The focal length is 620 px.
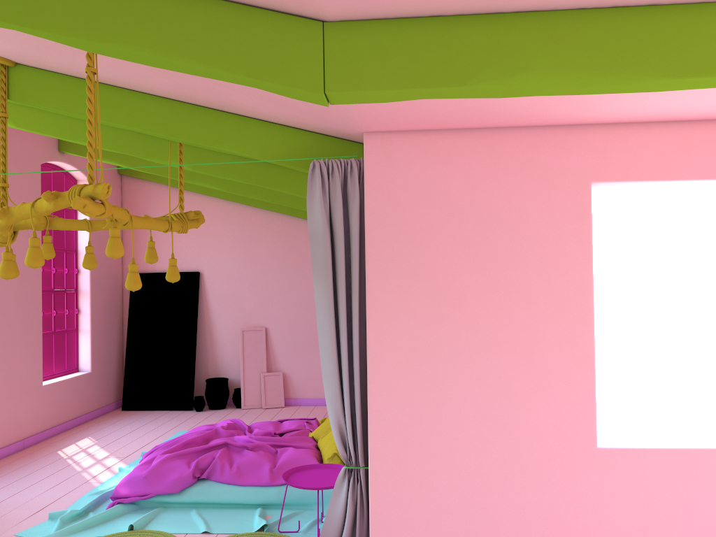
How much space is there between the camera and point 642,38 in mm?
2192

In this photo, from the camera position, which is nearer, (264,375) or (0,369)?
(0,369)

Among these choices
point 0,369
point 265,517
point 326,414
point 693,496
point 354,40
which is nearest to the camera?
point 354,40

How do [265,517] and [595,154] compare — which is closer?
[595,154]

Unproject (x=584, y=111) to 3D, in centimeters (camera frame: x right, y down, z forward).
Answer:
(130, -94, 356)

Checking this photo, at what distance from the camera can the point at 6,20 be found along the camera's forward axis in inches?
94.0

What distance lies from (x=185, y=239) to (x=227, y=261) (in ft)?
2.63

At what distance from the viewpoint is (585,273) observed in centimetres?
385

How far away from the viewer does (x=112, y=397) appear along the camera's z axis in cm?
991

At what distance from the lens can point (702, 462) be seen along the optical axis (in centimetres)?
377

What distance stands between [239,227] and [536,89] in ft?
27.3

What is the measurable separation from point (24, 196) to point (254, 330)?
3.88 m

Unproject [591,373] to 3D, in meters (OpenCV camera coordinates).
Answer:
(1.44, 0.60, 3.84)

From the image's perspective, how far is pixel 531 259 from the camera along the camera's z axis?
12.7 ft

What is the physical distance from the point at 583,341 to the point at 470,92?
83.8 inches

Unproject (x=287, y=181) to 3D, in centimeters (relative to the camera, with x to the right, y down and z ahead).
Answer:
(-72, -97, 638)

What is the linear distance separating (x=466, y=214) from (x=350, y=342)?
1.14m

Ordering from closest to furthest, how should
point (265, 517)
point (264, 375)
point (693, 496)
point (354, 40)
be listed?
point (354, 40) → point (693, 496) → point (265, 517) → point (264, 375)

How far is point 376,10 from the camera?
2199 millimetres

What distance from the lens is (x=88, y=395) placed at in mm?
9186

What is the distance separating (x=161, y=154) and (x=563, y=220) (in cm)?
435

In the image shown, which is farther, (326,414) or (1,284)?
(326,414)

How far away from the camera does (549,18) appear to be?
2.22 m
